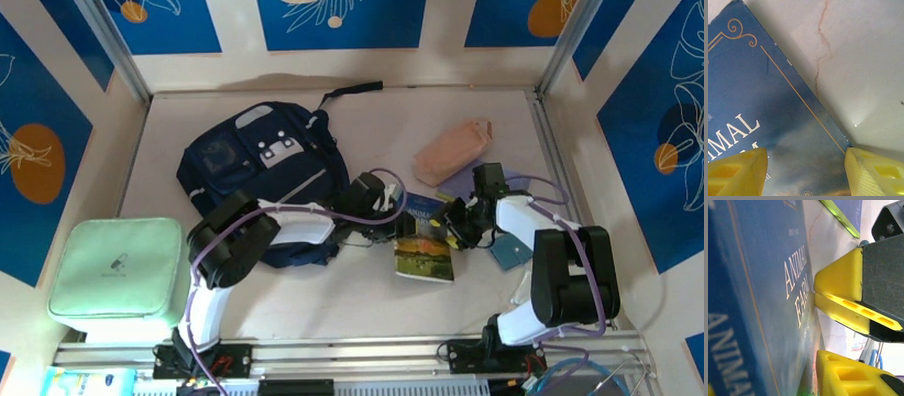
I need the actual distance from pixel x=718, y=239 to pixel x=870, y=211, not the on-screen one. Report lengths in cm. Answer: approx. 39.3 cm
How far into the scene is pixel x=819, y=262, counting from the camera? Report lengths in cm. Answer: approx. 19.0 cm
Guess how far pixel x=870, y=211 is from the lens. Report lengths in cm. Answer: approx. 35.5 cm
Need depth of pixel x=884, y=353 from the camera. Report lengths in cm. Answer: approx. 62.2 cm
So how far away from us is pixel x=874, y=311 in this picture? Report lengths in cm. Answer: approx. 9.7 cm
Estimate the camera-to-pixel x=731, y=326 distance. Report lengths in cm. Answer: approx. 4.2 cm
